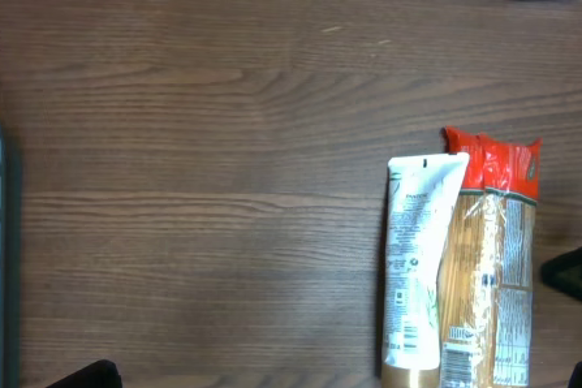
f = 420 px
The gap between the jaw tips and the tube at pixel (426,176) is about 30.2 cm.
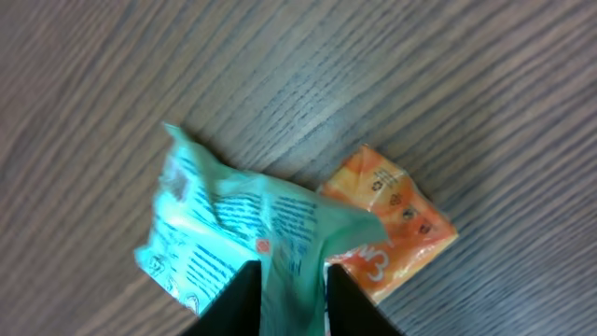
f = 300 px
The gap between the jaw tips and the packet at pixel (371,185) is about 6.0 cm.
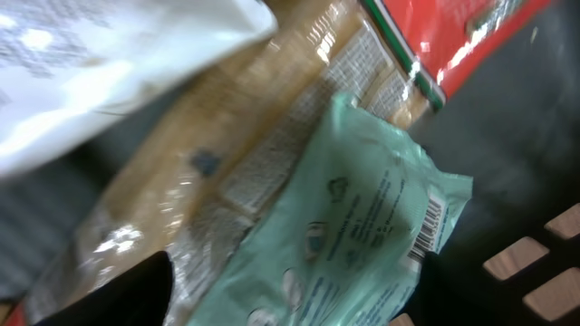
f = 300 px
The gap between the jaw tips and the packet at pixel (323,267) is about 1.2 cm.
